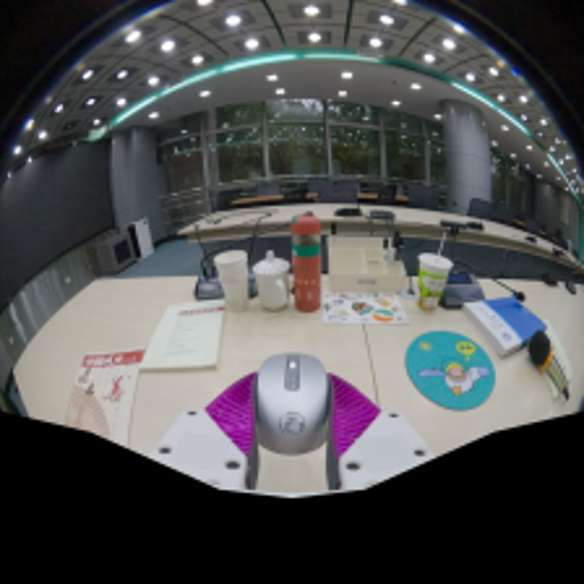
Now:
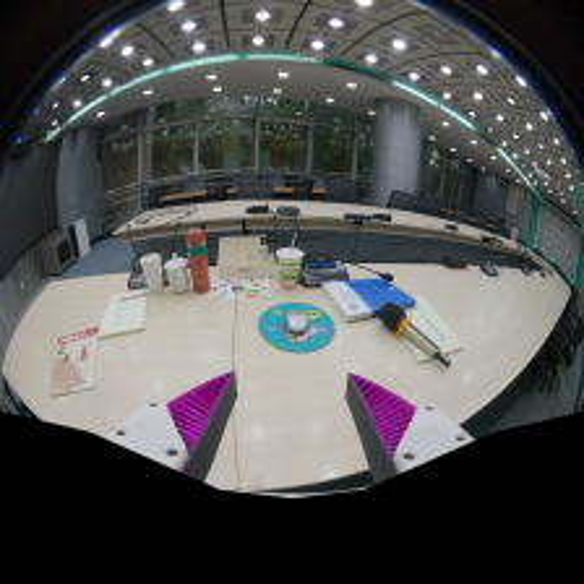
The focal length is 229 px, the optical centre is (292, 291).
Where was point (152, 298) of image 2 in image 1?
[230, 315]
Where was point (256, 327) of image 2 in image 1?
[405, 370]
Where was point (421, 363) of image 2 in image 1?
[554, 401]
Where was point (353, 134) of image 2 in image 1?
[422, 139]
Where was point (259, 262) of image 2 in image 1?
[385, 270]
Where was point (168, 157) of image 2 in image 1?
[234, 165]
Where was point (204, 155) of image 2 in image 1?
[273, 162]
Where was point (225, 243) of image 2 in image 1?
[335, 244]
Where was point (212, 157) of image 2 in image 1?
[281, 165]
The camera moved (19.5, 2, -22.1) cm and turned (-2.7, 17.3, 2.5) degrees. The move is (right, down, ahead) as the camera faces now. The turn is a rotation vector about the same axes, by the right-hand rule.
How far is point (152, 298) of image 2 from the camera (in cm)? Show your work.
Same point in image 1: (230, 315)
Lens distortion: too large to triangulate
Estimated depth ≈ 71.7 cm
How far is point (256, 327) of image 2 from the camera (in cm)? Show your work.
Same point in image 1: (405, 370)
Lens distortion: too large to triangulate
Estimated depth ≈ 63.4 cm
